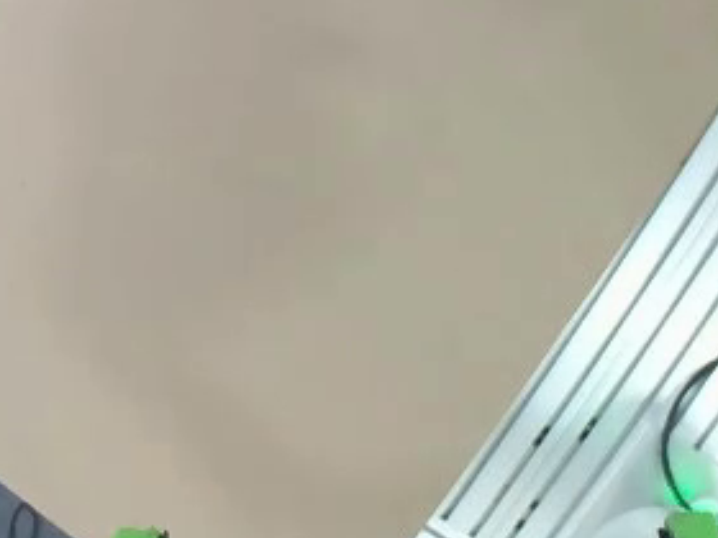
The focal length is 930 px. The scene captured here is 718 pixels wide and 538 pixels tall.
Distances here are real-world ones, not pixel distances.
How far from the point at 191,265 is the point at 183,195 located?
0.051m

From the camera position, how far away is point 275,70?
0.649 meters

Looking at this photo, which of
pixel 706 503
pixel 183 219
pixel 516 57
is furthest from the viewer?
pixel 706 503

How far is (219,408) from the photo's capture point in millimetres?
682

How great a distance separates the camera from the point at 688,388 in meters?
0.746

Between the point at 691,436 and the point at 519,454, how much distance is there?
15.1 centimetres

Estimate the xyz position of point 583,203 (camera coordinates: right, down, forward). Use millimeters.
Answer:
(152, -45, 621)

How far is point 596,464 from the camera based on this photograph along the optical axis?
77.7 cm

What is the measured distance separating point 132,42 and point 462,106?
24.9 cm

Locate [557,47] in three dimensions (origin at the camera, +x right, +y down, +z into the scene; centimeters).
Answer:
(13.4, -15.2, 61.4)

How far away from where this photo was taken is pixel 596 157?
2.023 ft

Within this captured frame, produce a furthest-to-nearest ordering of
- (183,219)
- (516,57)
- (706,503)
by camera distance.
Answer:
(706,503) > (183,219) > (516,57)

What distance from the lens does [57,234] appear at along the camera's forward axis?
27.18 inches

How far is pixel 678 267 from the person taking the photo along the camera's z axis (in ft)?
2.452

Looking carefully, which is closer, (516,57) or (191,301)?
(516,57)

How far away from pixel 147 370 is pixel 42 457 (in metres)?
0.124

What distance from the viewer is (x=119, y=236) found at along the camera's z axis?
2.236ft

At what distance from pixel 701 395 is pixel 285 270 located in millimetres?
372

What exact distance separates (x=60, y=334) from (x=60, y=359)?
0.066ft

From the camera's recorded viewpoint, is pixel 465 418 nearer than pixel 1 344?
Yes

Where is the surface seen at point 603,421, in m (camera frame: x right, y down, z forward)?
(0.209, 0.130, 0.772)

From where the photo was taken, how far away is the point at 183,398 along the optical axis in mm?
686
